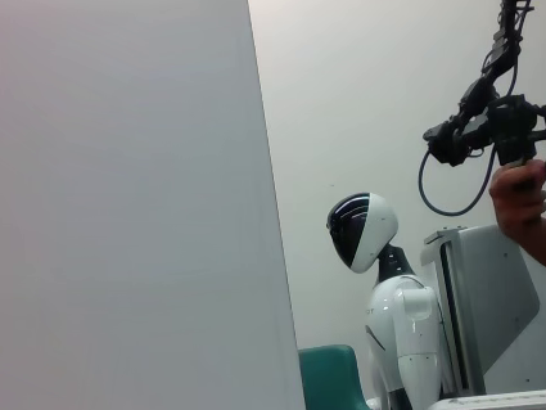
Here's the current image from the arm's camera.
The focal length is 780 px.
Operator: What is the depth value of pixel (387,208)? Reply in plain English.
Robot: Looking through the camera, pixel (387,208) is about 1.99 meters away.
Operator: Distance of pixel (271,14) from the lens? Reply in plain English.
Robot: The range from the camera to pixel (271,14) is 2.65 meters.
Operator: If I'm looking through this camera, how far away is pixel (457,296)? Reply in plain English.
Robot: The depth of pixel (457,296) is 1.78 meters.
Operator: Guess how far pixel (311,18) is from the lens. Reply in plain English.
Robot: Measured from the camera, pixel (311,18) is 2.64 meters away.
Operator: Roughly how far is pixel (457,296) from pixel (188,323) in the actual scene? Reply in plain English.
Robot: A straight line from pixel (457,296) to pixel (188,323) would be 1.18 meters long.
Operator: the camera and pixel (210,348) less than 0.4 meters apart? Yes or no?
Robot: No.
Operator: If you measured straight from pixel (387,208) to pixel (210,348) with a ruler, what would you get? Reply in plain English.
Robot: The distance separating pixel (387,208) and pixel (210,348) is roughly 1.32 meters.
